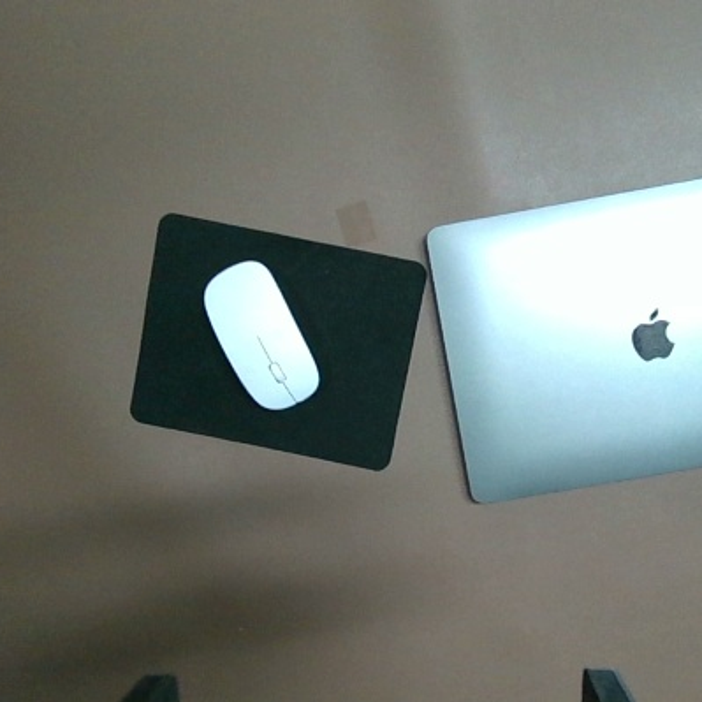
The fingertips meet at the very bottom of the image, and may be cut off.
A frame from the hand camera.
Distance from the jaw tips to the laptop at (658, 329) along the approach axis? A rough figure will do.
35 cm in the pointing direction.

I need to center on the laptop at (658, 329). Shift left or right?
The answer is right.

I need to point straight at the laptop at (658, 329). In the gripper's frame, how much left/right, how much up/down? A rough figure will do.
The gripper should go 18 cm right and 11 cm up.

